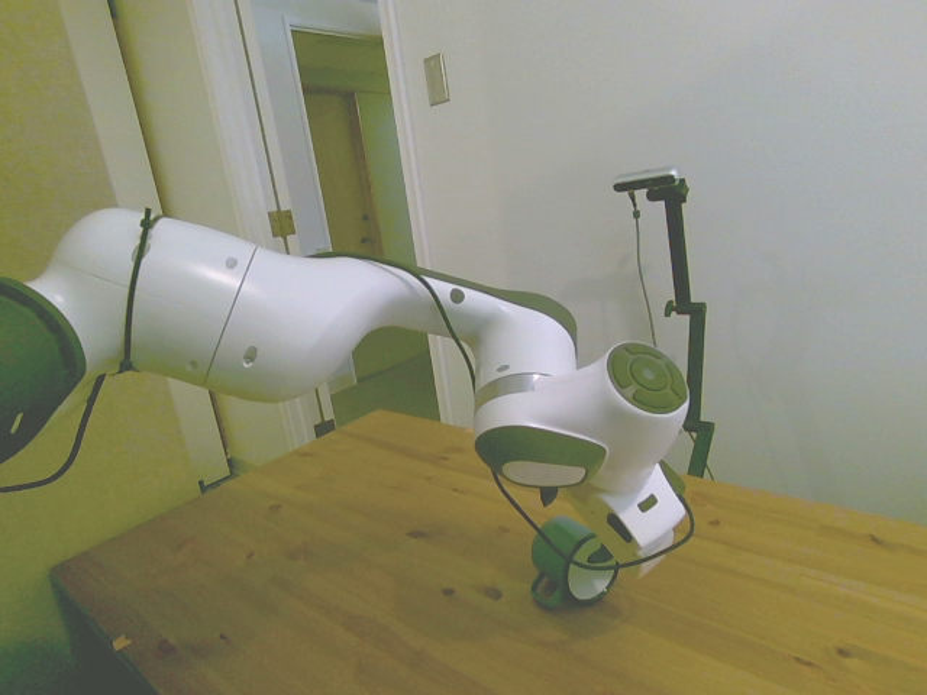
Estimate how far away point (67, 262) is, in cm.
33.7
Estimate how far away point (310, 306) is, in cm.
38.5
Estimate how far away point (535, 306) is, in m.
0.53
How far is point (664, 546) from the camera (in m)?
0.55
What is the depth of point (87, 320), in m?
0.34
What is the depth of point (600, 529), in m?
0.61
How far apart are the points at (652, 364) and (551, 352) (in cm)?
8.7
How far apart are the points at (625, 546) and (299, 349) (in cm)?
39.3
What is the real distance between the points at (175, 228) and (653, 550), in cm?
49.0
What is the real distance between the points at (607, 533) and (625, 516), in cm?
8.0
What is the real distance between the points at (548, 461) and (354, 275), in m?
0.21
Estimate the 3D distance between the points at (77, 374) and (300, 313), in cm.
12.9
